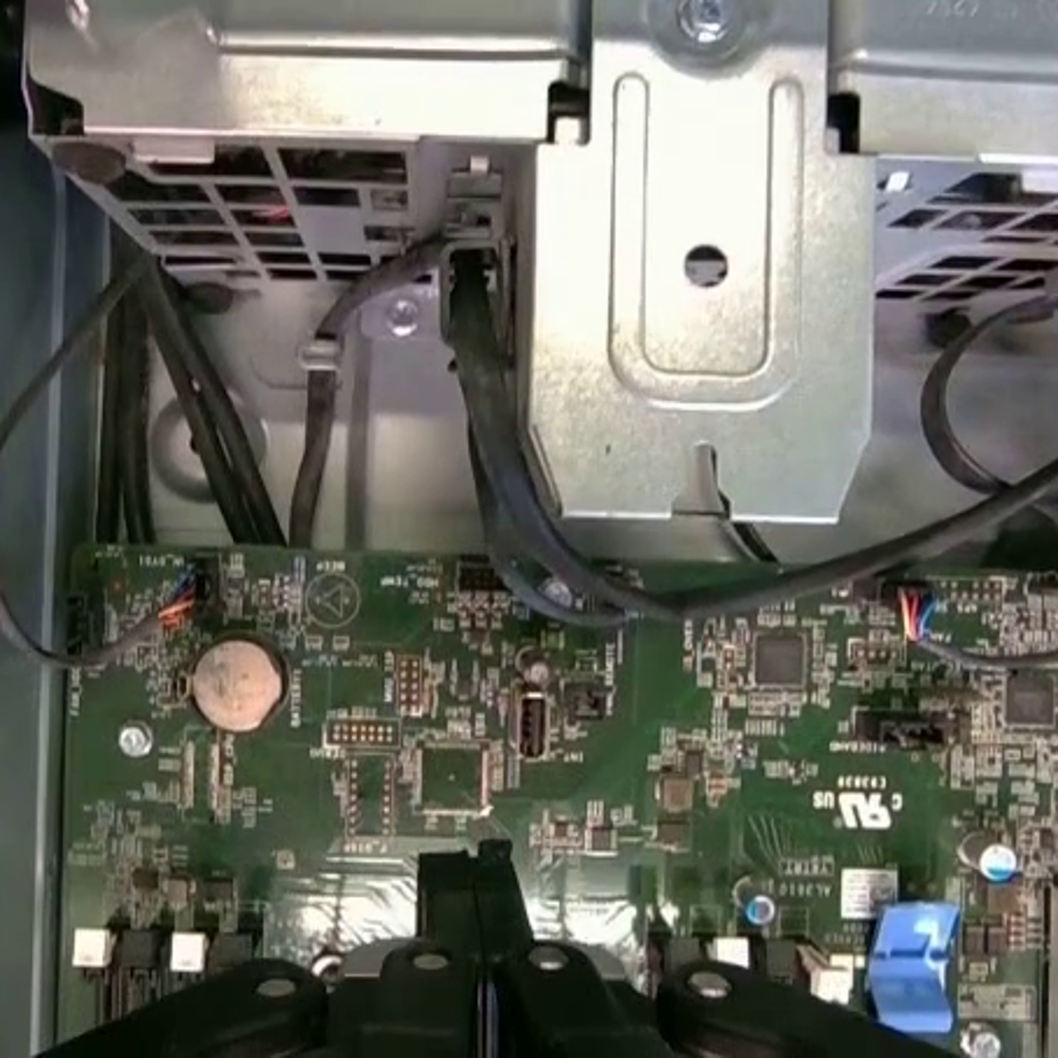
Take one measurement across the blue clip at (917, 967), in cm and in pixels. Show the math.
Physical size ~ 1.8 cm
Opposite edges: (867, 965), (947, 969)
Size in pixels = sqrt((947 - 867)**2 + (969 - 965)**2) = 80 px
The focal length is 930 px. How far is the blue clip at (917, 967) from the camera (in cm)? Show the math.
Distance from the camera = focal length * physical size / size in pixels = 930 * 1.8 / 80 = 20.9 cm
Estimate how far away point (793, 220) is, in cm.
12.9
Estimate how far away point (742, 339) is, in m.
0.129
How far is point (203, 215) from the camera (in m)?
0.170
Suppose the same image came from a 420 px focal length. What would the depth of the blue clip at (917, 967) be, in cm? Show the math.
Distance from the camera = focal length * physical size / size in pixels = 420 * 1.8 / 80 = 9.4 cm
